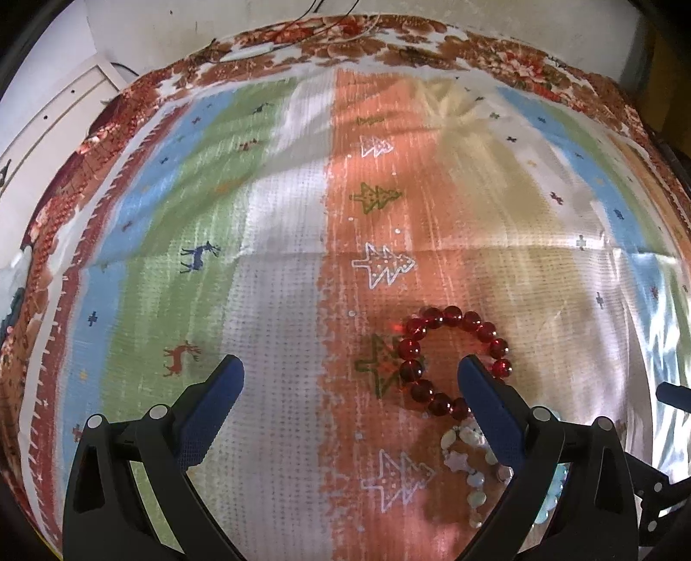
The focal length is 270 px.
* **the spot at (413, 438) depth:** 5.0 inches
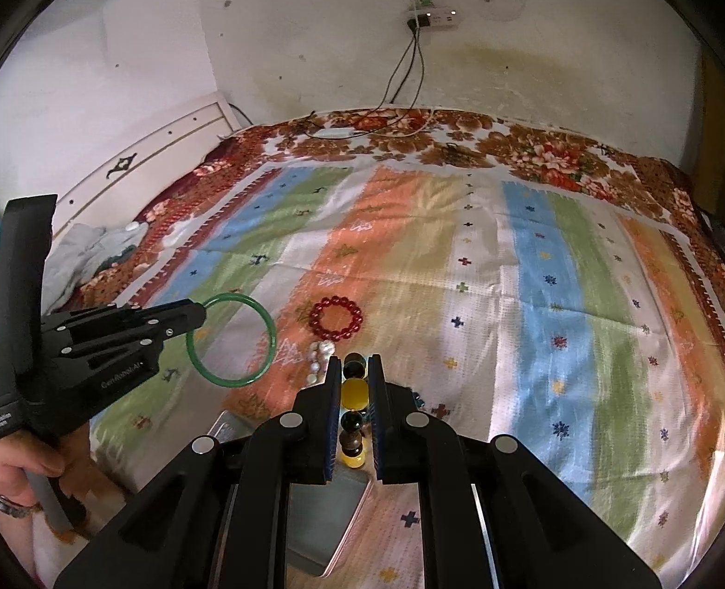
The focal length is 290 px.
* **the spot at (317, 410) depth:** 3.3 inches
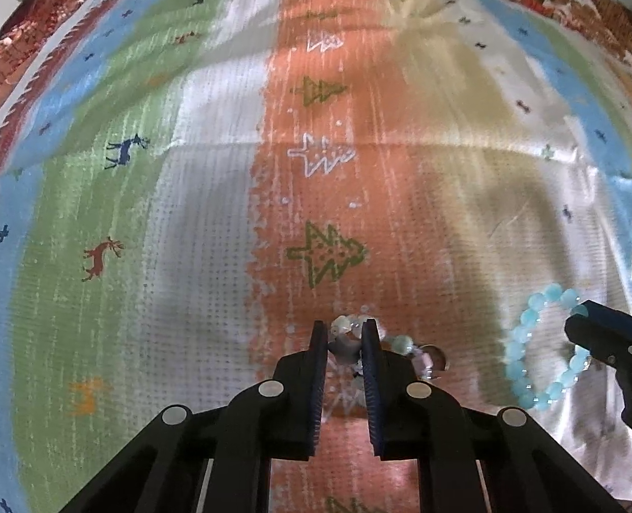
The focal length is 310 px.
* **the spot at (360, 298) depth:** 6.3 inches
